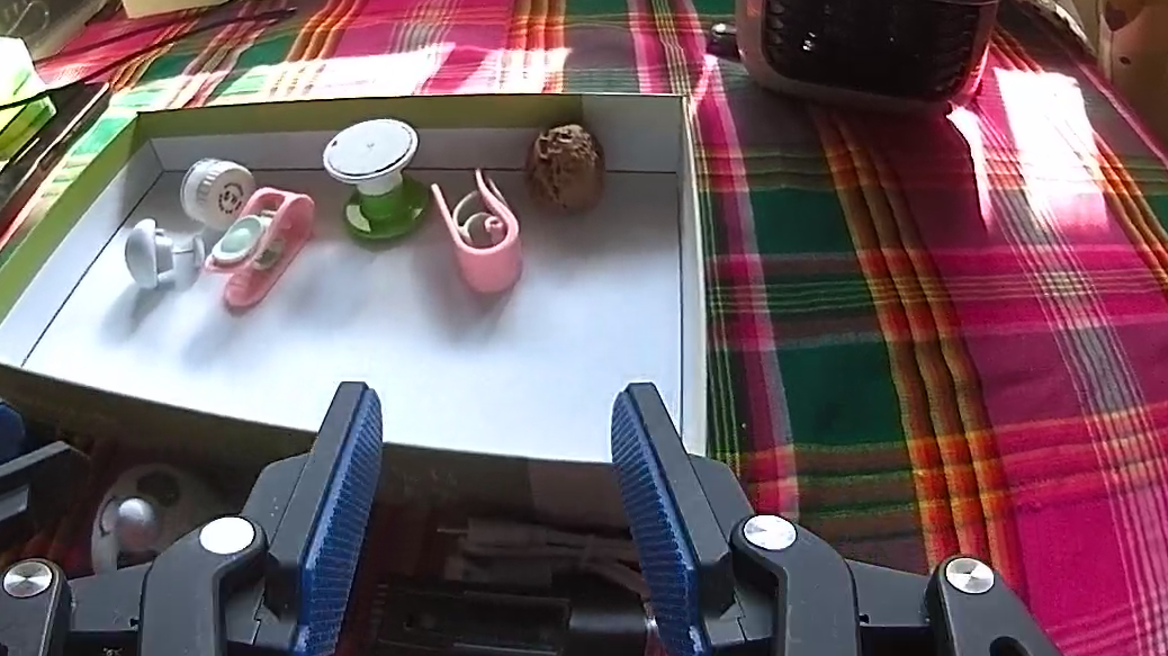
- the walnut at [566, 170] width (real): 1 inch
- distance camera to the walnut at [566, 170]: 9 inches
